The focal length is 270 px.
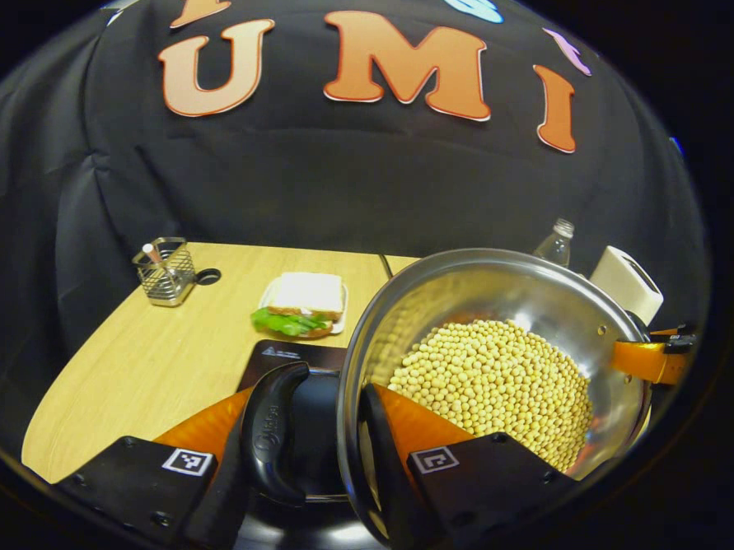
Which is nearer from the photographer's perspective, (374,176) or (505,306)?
(505,306)

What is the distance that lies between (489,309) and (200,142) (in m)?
0.50

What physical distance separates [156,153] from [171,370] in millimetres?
445

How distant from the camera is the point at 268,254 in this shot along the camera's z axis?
48.1cm

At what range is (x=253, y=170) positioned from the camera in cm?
38.1

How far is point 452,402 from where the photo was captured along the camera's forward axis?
16.6 cm

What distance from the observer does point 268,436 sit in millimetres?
75

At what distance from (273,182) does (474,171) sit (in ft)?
1.16

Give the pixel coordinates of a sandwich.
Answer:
(308, 305)

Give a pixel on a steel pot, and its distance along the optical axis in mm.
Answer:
[497, 288], 221 mm

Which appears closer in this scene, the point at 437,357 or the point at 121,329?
the point at 437,357

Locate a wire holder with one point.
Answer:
(165,272)

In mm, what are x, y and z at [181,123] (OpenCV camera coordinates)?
(-296, -301, 287)

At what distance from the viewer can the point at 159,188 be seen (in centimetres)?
37.5

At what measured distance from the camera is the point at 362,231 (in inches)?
19.31

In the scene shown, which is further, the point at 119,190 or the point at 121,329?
the point at 119,190

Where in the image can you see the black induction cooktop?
(285, 356)

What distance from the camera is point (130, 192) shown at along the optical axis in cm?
37.1

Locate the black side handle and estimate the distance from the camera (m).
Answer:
[275, 428], 0.081 m

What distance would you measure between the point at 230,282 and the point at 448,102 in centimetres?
50.0

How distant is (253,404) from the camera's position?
9.3 centimetres

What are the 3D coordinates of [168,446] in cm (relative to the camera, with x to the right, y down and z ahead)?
(-6.1, 6.9, 4.9)
